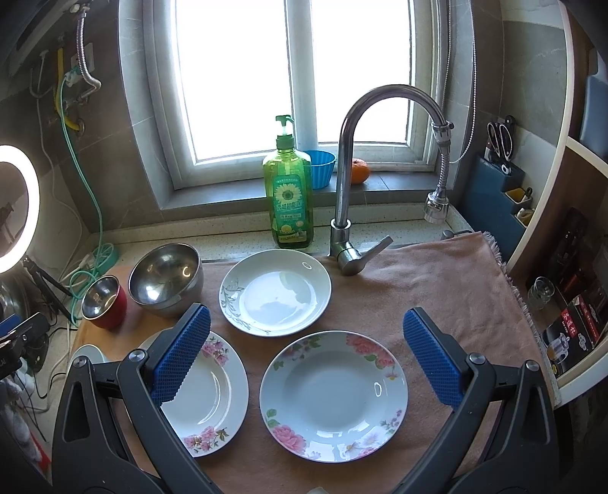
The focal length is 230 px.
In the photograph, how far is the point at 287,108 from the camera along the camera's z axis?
1.774 ft

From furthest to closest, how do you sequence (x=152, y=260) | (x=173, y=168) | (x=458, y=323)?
(x=173, y=168) > (x=152, y=260) > (x=458, y=323)

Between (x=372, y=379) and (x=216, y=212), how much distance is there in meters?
0.493

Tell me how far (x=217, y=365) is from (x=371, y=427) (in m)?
0.217

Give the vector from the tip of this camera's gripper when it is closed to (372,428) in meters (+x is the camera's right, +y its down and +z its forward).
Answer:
(0.079, 0.186, 0.072)

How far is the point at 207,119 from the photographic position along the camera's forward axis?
0.536 meters

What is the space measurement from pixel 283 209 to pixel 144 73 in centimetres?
52.3

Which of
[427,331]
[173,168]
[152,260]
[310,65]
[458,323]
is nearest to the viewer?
[427,331]

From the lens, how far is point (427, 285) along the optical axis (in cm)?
37.6

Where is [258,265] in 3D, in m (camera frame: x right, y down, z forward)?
(-0.084, 0.047, 0.420)

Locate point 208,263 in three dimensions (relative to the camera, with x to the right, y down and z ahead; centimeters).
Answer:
(-20.0, 4.9, 45.2)

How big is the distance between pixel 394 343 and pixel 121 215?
2.413 ft

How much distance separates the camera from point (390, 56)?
1.532ft

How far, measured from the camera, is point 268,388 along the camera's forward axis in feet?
0.796

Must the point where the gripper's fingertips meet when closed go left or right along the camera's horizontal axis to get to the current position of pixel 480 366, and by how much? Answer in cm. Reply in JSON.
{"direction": "right", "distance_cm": 6.2}

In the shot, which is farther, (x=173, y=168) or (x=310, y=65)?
(x=173, y=168)

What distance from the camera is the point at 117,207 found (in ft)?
1.656

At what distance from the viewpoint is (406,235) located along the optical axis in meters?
0.541

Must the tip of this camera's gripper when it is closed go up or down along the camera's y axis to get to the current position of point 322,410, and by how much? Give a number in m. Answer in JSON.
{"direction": "down", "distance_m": 0.177}

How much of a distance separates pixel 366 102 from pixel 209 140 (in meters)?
0.472

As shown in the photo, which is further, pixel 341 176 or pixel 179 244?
pixel 179 244

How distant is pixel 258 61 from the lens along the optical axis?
0.450 m

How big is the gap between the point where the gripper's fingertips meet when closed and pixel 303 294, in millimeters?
257

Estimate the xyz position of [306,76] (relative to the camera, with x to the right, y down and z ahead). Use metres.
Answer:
(0.004, -0.393, 0.463)

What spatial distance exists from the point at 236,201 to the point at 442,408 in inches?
22.66

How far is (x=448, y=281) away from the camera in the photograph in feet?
1.234

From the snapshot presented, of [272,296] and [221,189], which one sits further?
[221,189]
